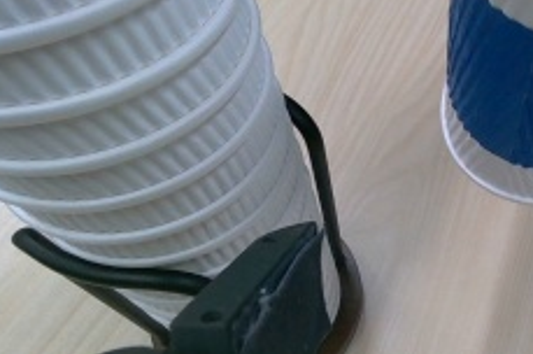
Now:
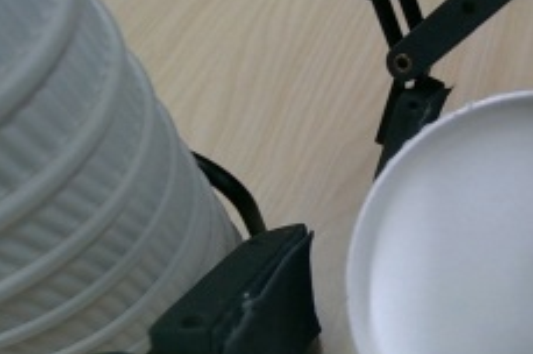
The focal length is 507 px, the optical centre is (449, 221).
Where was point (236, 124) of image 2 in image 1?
[293, 93]
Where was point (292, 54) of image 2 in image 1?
[347, 33]
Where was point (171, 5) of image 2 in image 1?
out of view
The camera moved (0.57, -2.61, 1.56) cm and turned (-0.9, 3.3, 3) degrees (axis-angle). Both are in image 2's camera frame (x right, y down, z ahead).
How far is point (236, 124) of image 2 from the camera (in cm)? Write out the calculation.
In image 1: (293, 93)
Lens distortion: small
Corrected for the turn = (293, 93) rotated by (0.9, -3.3, -3) degrees = (253, 91)
Parallax in y = 91 - 124 = -33 px
Pixels from centre = 91 - 221 = -130 px
Depth = (focal length * move down - pixels from centre * move ahead) / parallax = (507 * (-2.61) - (-130) * 1.56) / (-33) = (-1323.27 - (-202.8)) / (-33) = -1120.47 / (-33) = 34.0 cm
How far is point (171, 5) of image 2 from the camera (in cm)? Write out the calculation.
In image 1: out of view, so can't triangulate
Estimated depth: about 38.7 cm
